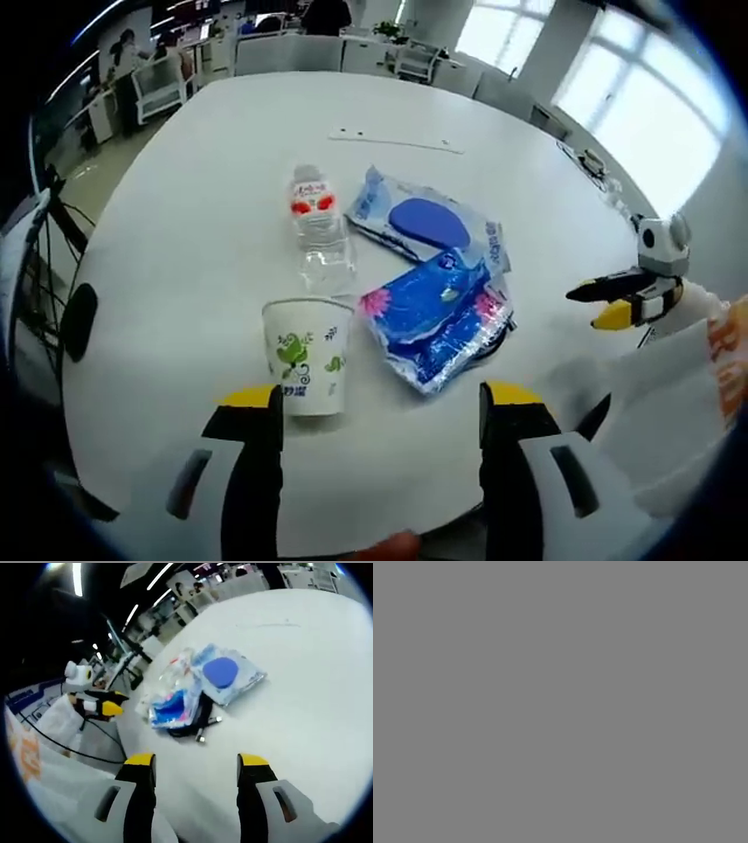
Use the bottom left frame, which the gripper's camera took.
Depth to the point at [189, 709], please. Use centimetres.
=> Looks like 21.3 cm.
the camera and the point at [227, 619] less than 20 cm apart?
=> no
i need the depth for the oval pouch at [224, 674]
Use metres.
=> The depth is 0.259 m.
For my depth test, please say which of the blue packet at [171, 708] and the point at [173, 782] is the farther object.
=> The blue packet at [171, 708], it's more distant.
